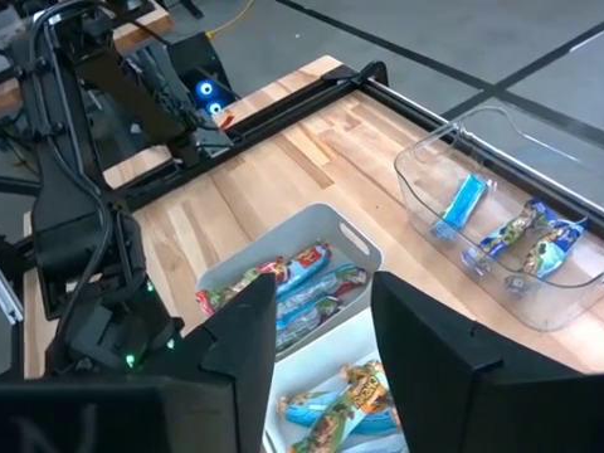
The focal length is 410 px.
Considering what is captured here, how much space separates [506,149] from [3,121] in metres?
1.641

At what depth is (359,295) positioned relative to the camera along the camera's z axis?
492 millimetres

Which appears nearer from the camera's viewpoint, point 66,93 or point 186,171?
point 66,93

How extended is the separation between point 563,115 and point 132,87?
196.6 cm

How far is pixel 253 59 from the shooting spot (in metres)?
3.016

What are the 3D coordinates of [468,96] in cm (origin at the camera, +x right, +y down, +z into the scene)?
(85.4, -66.9, 210.8)

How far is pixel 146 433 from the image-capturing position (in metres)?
0.036

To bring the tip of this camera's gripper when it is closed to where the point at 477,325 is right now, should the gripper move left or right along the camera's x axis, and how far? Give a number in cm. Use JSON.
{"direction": "right", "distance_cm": 2.4}

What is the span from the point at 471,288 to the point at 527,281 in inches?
4.00

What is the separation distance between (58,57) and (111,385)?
0.414m

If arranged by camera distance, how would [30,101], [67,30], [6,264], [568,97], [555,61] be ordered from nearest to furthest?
[30,101] < [67,30] < [6,264] < [568,97] < [555,61]

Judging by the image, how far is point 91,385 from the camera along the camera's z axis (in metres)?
0.035

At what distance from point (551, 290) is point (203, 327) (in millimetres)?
393

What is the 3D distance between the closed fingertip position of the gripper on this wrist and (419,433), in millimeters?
40

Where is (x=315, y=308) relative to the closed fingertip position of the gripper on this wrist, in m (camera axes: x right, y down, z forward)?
(0.007, 0.078, 0.370)

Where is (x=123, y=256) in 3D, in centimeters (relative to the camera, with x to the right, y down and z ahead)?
(-14.1, 2.3, 32.2)

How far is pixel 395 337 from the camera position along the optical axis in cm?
8.8

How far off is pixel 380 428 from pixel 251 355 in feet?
1.212

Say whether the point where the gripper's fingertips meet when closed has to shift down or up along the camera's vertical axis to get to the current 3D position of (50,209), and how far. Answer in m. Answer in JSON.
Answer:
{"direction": "up", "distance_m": 0.031}

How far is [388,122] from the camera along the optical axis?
2.431 ft

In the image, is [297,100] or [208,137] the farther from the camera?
[297,100]

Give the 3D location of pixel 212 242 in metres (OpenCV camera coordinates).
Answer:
(-0.143, 0.025, 0.651)

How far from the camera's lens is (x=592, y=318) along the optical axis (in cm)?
43.3

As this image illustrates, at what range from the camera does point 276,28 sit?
331.0 centimetres

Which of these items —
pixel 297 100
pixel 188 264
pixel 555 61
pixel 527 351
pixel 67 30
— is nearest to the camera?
pixel 527 351

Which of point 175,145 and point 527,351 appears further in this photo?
point 175,145

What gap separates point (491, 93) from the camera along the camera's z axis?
209.0 cm
